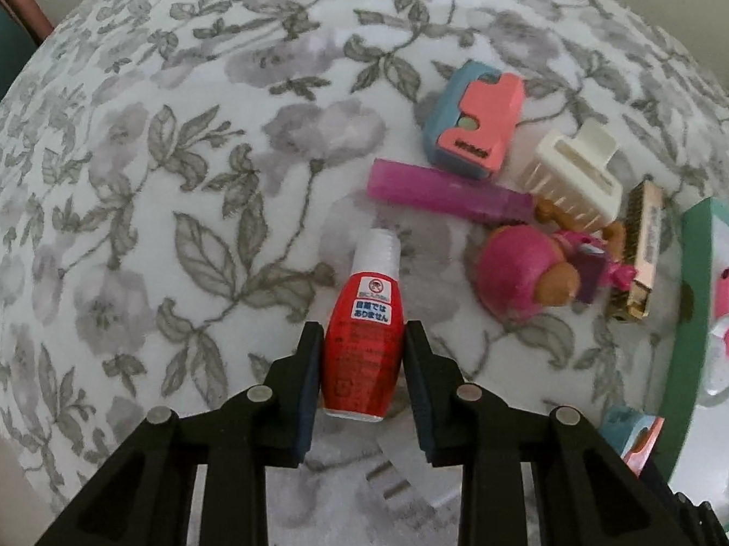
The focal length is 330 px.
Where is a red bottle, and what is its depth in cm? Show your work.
Position in the image: (362, 356)
Endpoints: (330, 319), (403, 328)
Apparent size = sqrt((403 - 330)**2 + (328 - 319)**2) = 74 px
Physical size ~ 2.6 cm
Distance = focal length * physical size / apparent size = 330 * 2.6 / 74 = 11.6 cm
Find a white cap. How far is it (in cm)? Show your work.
Position in the image: (377, 251)
Endpoints: (355, 249), (400, 256)
Apparent size = sqrt((400 - 355)**2 + (256 - 249)**2) = 46 px
Physical size ~ 1.9 cm
Distance = focal length * physical size / apparent size = 330 * 1.9 / 46 = 13.6 cm
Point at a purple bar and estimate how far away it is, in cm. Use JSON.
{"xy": [413, 185], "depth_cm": 15.2}
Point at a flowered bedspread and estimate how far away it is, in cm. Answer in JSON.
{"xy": [160, 205], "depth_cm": 17.0}
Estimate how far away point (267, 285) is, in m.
0.153
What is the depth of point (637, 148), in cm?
15.9
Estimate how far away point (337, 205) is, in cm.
16.2
